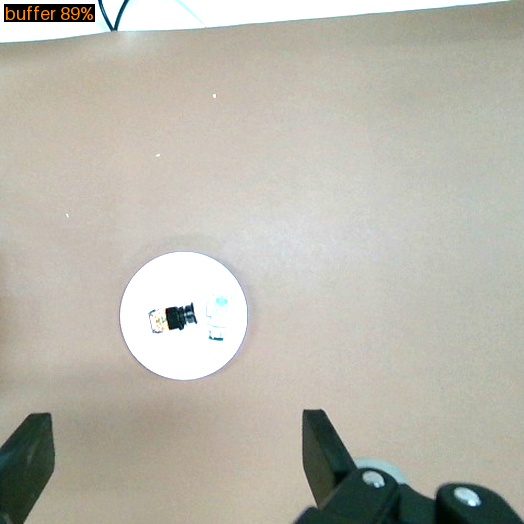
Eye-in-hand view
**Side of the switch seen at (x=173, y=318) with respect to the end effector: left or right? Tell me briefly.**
Looks like left.

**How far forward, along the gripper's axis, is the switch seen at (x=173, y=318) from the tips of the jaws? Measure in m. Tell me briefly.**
Estimated 0.439 m.

